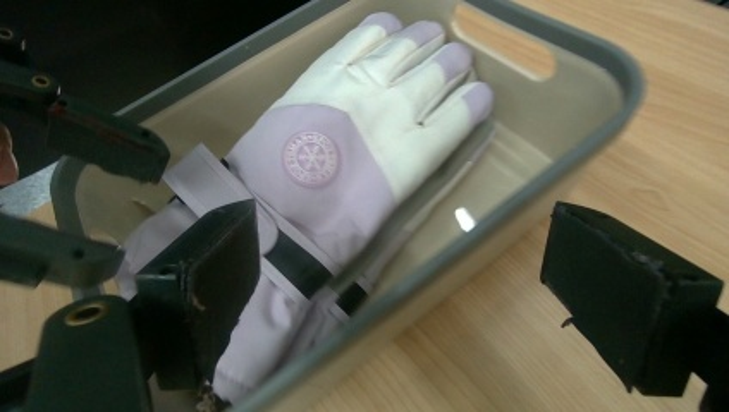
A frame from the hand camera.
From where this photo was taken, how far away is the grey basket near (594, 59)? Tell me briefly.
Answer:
The grey basket near (594, 59) sits 0.18 m from the camera.
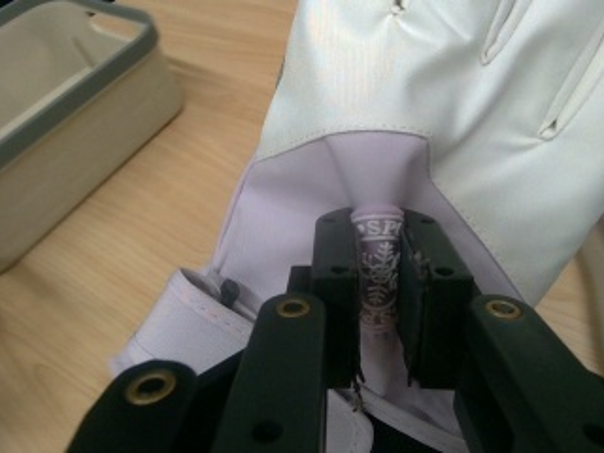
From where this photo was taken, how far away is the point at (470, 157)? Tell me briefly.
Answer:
The point at (470, 157) sits 0.10 m from the camera.
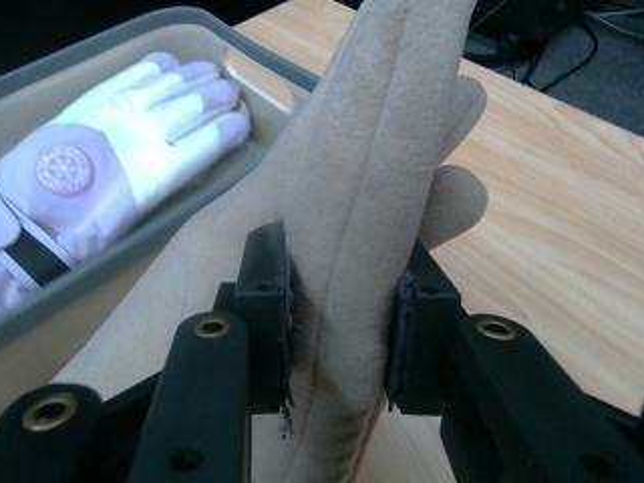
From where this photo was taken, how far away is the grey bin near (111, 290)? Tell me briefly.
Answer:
The grey bin near (111, 290) sits 0.20 m from the camera.
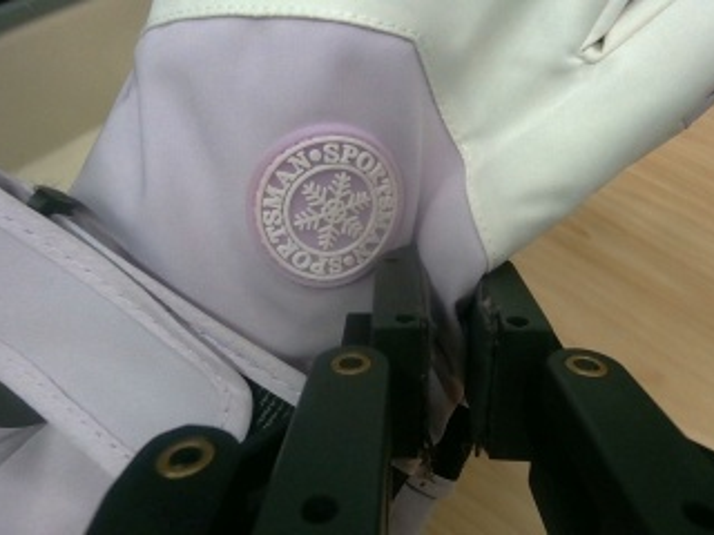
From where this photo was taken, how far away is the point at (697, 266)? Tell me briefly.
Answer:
The point at (697, 266) sits 0.27 m from the camera.
